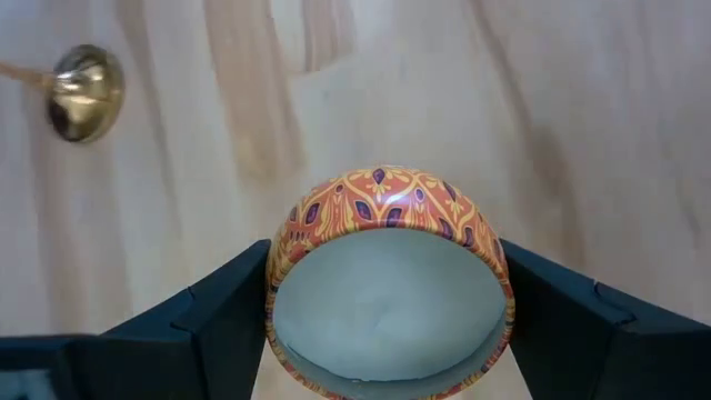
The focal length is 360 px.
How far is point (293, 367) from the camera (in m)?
0.097
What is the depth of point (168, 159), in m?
0.201
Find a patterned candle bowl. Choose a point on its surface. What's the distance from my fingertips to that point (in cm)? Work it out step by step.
Where the fingertips would meet: at (388, 262), depth ≈ 10.9 cm
Patterned candle bowl: at (391, 295), depth ≈ 9.5 cm
Ahead = object depth - fingertip depth = 9.5 - 10.9 = -1.4 cm
Right of the fingertips ≈ 0.0 cm
Down from the fingertips ≈ 0.6 cm
Total distance = sqrt(ahead^2 + right^2 + down^2) = sqrt((-1.4)^2 + 0.0^2 + 0.6^2) = 1.5 cm
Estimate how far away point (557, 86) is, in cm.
14.0
